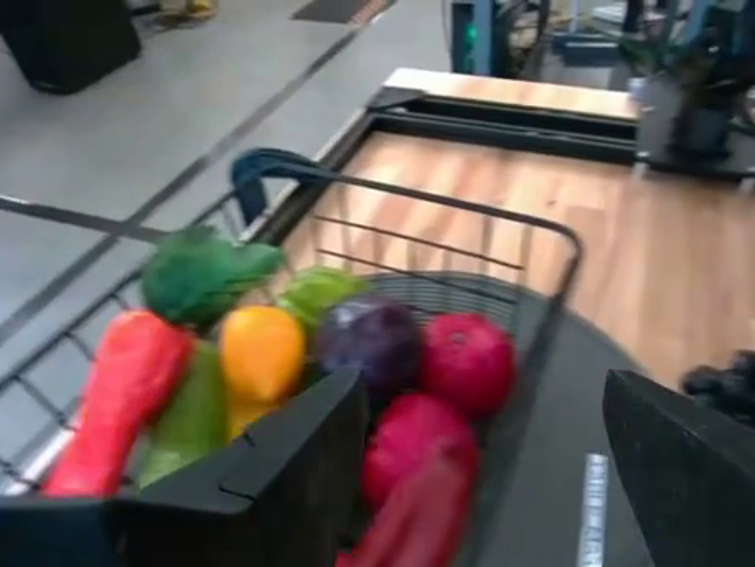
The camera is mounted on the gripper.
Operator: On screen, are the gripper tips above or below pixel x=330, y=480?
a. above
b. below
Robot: a
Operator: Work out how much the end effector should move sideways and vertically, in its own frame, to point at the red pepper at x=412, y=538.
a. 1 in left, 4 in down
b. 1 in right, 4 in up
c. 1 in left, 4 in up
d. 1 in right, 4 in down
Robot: a
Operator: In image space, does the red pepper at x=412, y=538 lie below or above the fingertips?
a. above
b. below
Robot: b
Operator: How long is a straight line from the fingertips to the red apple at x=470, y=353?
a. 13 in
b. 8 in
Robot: b
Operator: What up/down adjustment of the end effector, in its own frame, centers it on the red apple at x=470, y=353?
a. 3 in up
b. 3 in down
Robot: b
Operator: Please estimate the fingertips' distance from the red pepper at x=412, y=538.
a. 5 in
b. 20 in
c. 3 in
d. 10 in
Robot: a
